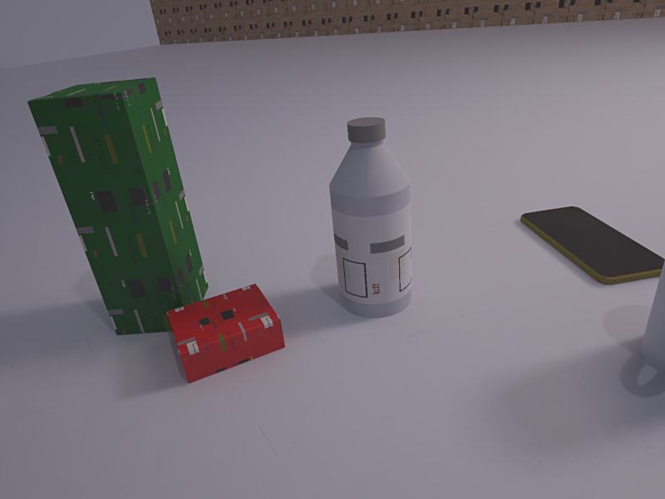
What's the depth to the box at (125, 198)?
1. 0.798 m 2. 0.364 m
-> 2. 0.364 m
depth of the bottle at (371, 224)
1. 0.133 m 2. 0.373 m 3. 0.222 m
-> 2. 0.373 m
From this vantage point, how far off is the phone at (594, 245)?
1. 0.477 m 2. 0.238 m 3. 0.337 m
-> 1. 0.477 m
What is the depth value of point (325, 76)?
1. 0.921 m 2. 3.407 m 3. 6.554 m 4. 1.771 m
-> 4. 1.771 m
The box at (125, 198) and the bottle at (371, 224): distance?
1. 0.194 m 2. 0.104 m
-> 1. 0.194 m
